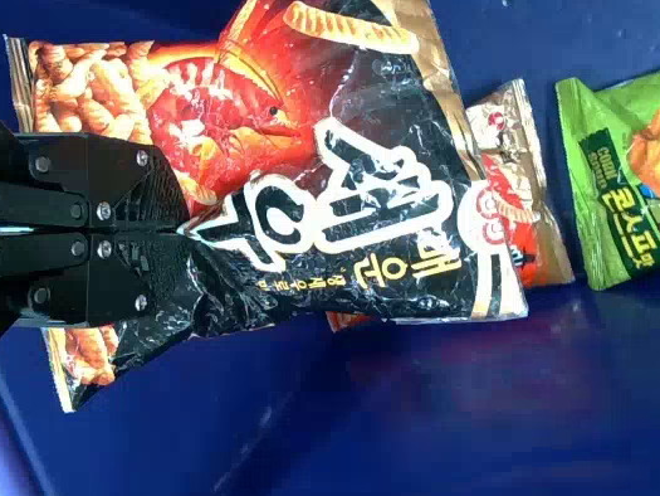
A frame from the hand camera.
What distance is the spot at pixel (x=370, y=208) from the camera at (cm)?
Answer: Approx. 13 centimetres
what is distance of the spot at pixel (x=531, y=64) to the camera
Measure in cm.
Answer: Approx. 24 centimetres
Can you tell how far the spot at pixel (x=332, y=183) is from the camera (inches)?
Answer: Approx. 5 inches
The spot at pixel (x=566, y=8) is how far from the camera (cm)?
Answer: Approx. 23 centimetres
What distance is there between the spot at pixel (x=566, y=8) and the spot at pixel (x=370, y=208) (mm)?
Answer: Approx. 177 millimetres
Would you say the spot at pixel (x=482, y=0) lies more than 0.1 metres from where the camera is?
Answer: Yes
